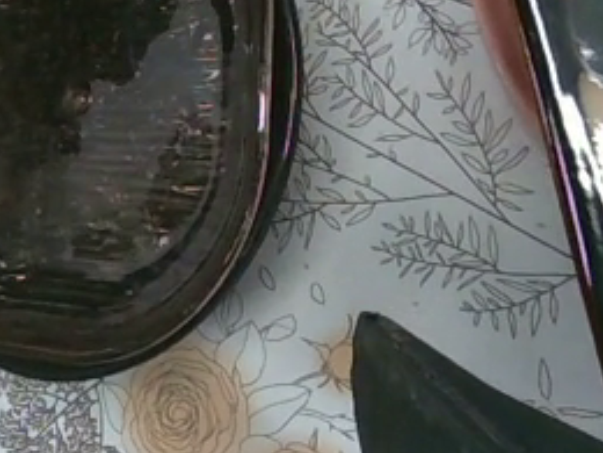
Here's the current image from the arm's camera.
(1) How far from the camera would you say the spot at pixel (249, 126) is?
Solution: about 217 mm
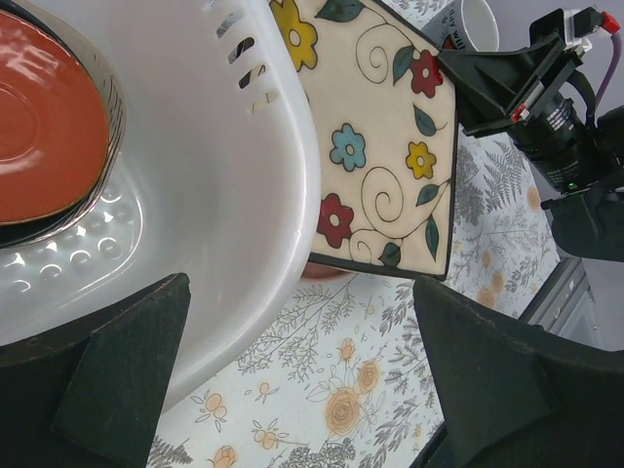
(2) How far from the camera would you say the spot at pixel (568, 64) is?
Solution: about 337 mm
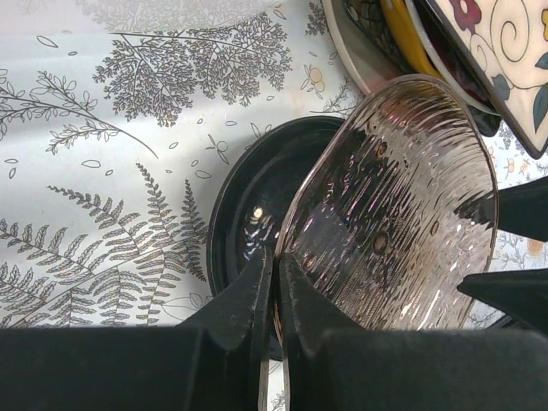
(3) How far from the camera would you say the spot at pixel (356, 280) is?
Solution: about 186 mm
